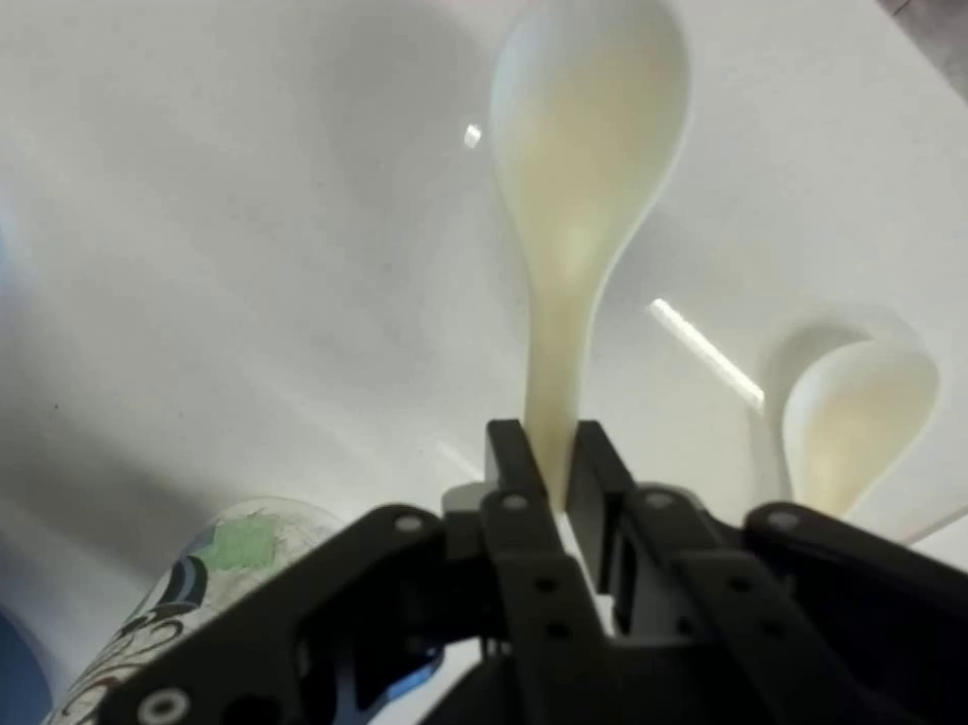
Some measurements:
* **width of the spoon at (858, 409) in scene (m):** 0.05
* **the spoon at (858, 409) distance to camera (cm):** 20
